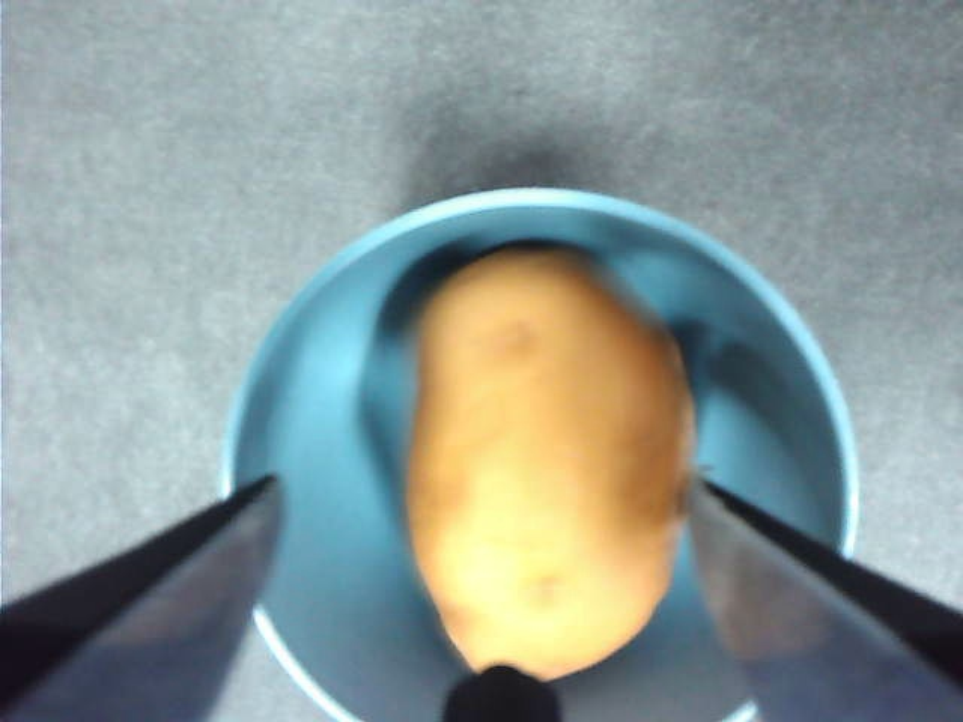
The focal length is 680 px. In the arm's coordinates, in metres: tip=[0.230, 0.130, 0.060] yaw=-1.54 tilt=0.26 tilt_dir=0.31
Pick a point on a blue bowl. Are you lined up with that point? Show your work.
Blue bowl: pixel (324, 436)
Where the gripper would land: (492, 489)
Gap right in the image ~ -0.041 m
Gap up in the image ~ 0.004 m
Image right, in the arm's axes = (cos(yaw), sin(yaw)) = (cos(-1.54), sin(-1.54)) = (0.031, -1.000)
Image up, in the arm's axes = (-sin(yaw), cos(yaw)) = (1.000, 0.031)
Move = gap right * image right + gap up * image up = -0.041 * (0.031, -1.000) + 0.004 * (1.000, 0.031) = (0.003, 0.041) m
Target = tip + move = (0.230, 0.130) + (0.003, 0.041) = (0.233, 0.171) m
Length of the move = sqrt(0.003**2 + 0.041**2) = 0.041 m
Lined up (within 0.02 m)? 0.041 >= 0.02, so no
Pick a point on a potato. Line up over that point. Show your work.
Potato: pixel (545, 474)
Where the gripper would land: (492, 489)
Gap right in the image ~ 0.010 m
Gap up in the image ~ 0.007 m
Image right, in the arm's axes = (cos(yaw), sin(yaw)) = (cos(-1.54), sin(-1.54)) = (0.031, -1.000)
Image up, in the arm's axes = (-sin(yaw), cos(yaw)) = (1.000, 0.031)
Move = gap right * image right + gap up * image up = 0.010 * (0.031, -1.000) + 0.007 * (1.000, 0.031) = (0.007, -0.010) m
Target = tip + move = (0.230, 0.130) + (0.007, -0.010) = (0.237, 0.120) m
Length of the move = sqrt(0.007**2 + (-0.010)**2) = 0.012 m
Lined up already (within 0.02 m)? 0.012 < 0.02, so yes
